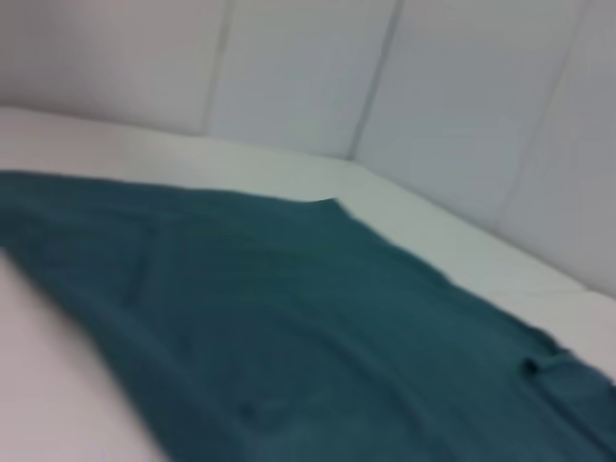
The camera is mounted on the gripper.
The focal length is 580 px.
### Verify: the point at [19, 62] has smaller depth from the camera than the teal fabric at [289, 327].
no

